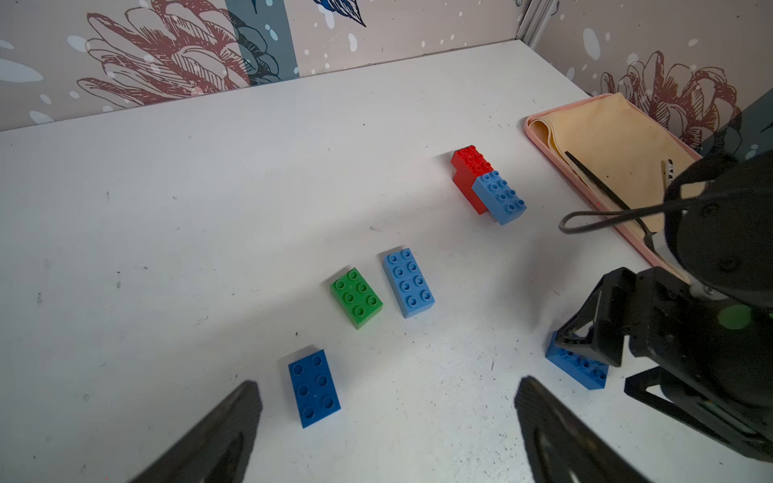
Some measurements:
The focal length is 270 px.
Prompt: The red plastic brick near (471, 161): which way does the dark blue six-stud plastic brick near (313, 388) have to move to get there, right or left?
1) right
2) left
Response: 1

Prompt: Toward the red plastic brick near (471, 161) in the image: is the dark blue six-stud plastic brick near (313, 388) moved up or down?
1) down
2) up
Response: 2

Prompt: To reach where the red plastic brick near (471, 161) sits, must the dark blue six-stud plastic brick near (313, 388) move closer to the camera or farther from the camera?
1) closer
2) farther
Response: 2

